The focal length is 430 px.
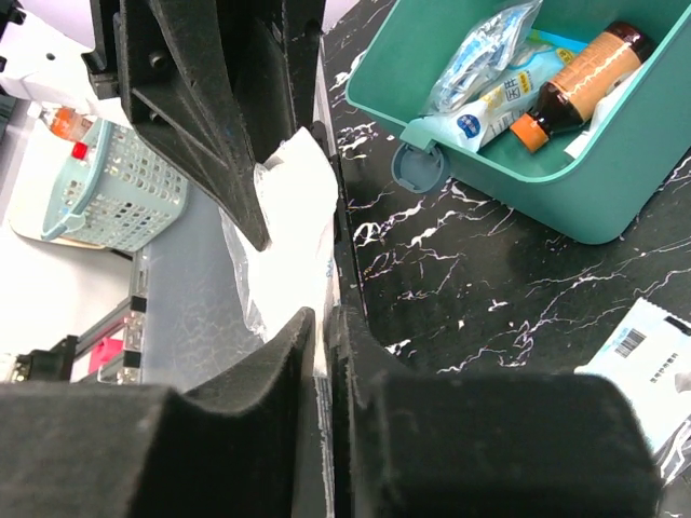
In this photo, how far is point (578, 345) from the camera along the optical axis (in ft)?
0.968

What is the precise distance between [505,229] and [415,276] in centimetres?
9.4

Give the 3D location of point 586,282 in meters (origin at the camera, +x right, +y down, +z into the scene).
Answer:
(0.173, 0.014, 0.303)

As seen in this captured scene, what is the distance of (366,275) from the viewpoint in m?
0.447

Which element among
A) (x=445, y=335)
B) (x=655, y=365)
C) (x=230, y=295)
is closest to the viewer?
(x=655, y=365)

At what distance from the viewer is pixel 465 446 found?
3.4 cm

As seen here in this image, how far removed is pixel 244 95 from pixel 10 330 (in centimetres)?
110.5

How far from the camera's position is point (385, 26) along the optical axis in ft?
1.133

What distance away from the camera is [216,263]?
2.201 ft

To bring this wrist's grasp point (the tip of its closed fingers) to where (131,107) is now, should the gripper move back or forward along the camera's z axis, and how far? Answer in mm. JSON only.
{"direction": "forward", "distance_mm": 19}

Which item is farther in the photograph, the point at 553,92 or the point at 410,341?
the point at 410,341

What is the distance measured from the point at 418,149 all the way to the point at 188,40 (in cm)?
18.6

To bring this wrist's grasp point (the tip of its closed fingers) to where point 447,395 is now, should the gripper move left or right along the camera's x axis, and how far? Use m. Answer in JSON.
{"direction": "right", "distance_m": 0.017}

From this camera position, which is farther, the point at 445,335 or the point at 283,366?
the point at 445,335

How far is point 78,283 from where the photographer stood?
1.088 m

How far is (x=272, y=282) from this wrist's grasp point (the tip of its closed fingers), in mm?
27

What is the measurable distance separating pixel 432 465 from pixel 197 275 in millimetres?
712

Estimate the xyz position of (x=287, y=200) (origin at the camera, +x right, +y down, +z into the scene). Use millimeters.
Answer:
(-21, -23, 154)

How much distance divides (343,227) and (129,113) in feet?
1.097

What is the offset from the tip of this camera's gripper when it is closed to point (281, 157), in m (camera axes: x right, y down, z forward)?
(-0.016, -0.056, 0.008)

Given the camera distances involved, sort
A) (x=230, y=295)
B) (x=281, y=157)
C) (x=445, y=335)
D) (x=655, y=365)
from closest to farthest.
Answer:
(x=281, y=157)
(x=655, y=365)
(x=445, y=335)
(x=230, y=295)

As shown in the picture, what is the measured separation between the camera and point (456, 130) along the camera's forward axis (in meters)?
0.339

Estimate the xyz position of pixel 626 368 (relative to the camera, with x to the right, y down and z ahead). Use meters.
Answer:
(0.177, 0.067, 0.265)

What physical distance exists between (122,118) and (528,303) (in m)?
0.404

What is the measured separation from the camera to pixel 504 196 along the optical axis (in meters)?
0.312

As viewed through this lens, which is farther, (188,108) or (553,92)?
(553,92)

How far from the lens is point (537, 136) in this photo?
328 mm
